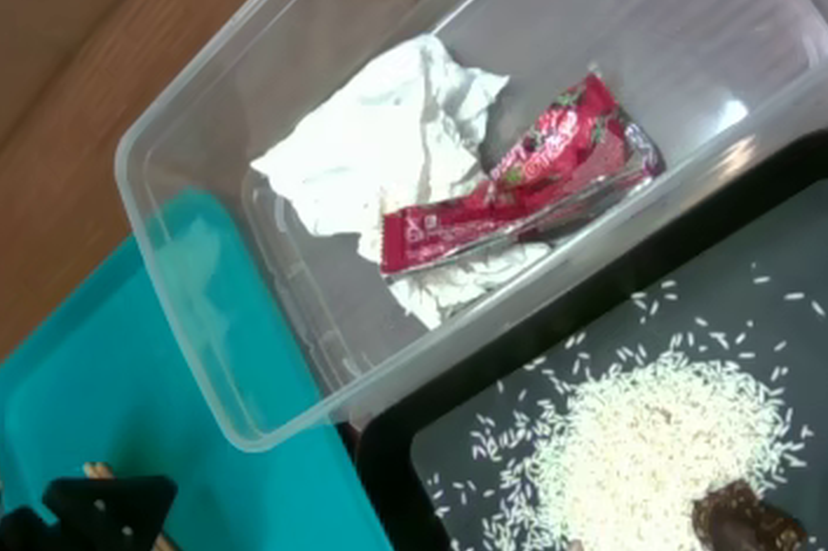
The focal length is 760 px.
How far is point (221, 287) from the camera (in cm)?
46.0
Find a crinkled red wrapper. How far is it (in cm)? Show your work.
Pixel: (585, 151)
Edge pixels: (394, 278), (632, 119)
Span in the image = √((632 - 394)² + (278 - 119)²) = 286 px
True span ≈ 12.9 cm
Distance = focal length × true span / span in the image = 760 × 12.9 / 286 = 34.3 cm
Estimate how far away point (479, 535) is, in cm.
39.8
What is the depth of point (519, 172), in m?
0.362
